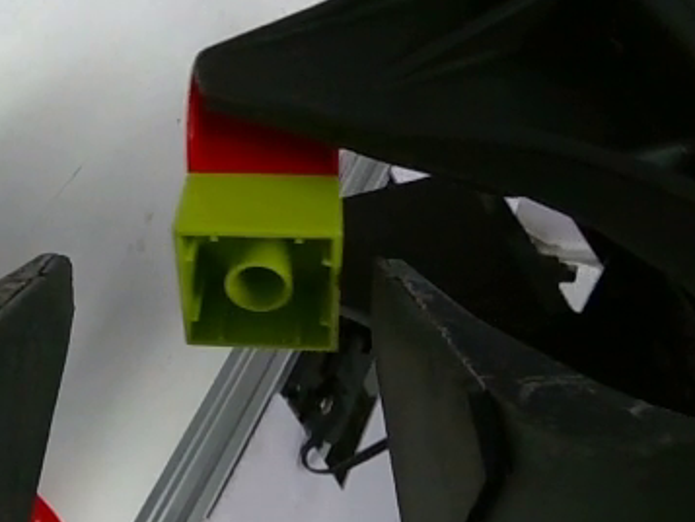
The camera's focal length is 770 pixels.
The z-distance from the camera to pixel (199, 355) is 43.1 centimeters.
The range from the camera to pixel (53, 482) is 34.8 centimeters.
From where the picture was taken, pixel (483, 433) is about 8.1 centimeters away.
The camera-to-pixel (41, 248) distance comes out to 33.3 centimeters.
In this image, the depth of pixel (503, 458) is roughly 7.6 centimeters.
